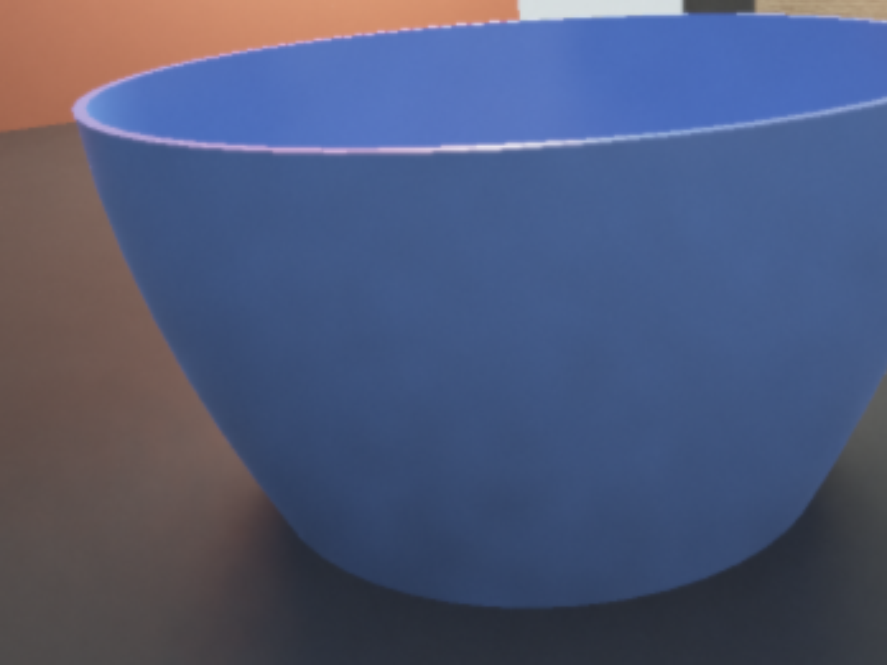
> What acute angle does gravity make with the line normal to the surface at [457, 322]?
Around 79°.
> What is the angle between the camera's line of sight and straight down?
Around 69°.
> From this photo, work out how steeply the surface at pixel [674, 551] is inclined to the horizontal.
Around 67°.
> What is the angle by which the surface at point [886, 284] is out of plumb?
Around 13°.
